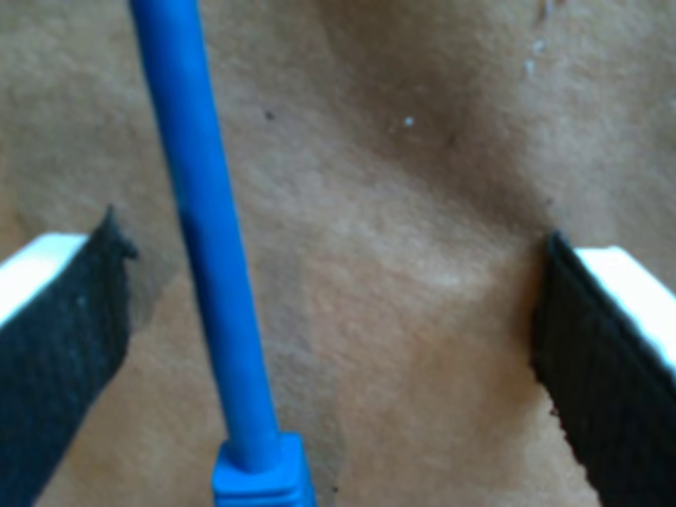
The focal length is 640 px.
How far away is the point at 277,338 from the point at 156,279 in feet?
0.067

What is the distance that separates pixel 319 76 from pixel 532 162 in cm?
3.1

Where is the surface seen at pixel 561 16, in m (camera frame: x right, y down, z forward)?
(0.027, -0.029, 0.080)

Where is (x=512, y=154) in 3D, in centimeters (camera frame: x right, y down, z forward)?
(2.3, -1.3, 8.7)

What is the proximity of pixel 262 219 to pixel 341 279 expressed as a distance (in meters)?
0.015

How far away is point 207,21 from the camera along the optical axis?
83mm

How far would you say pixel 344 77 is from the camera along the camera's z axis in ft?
0.277

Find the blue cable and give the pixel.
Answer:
(206, 243)

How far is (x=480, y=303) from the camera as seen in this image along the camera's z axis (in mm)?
96

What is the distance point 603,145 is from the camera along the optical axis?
0.086 metres

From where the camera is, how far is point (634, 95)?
83 mm

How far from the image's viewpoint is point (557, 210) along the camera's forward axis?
90 mm

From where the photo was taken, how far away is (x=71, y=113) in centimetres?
8.9

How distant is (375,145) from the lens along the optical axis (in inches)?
3.46

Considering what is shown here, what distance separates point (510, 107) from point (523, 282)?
0.085ft
